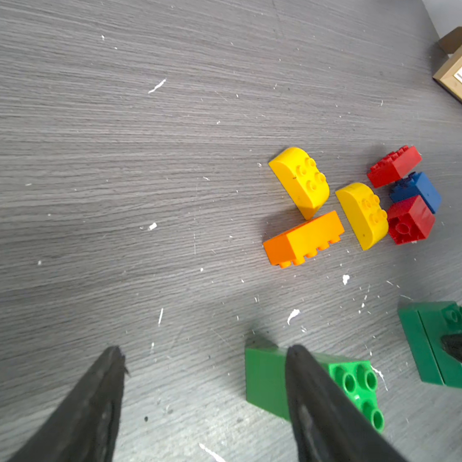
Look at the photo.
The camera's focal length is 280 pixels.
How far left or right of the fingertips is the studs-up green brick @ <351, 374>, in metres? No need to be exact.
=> 0.08 m right, more or less.
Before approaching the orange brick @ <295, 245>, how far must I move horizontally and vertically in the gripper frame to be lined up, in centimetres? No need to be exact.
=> Move the gripper 7 cm right and 4 cm down.
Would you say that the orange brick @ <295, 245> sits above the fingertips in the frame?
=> Yes.
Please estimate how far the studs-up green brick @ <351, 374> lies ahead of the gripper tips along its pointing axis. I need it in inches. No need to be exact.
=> Around 1 in forward.
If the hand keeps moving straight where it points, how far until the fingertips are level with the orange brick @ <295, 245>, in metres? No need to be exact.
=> Roughly 0.12 m ahead of the tips.
